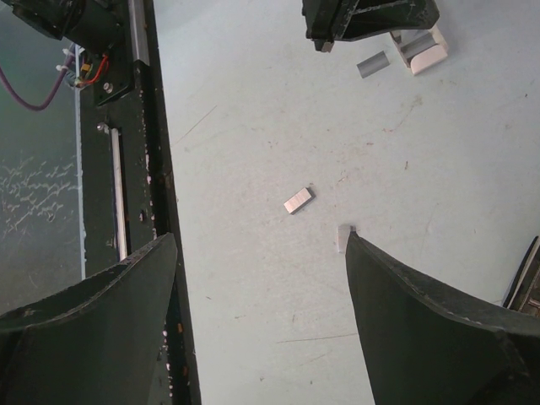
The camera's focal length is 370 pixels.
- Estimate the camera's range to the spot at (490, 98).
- That's 29 cm.
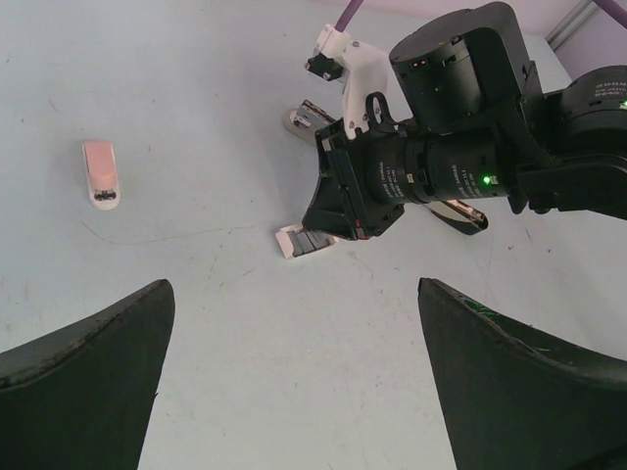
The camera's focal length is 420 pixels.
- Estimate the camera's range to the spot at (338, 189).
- That's 35 cm.
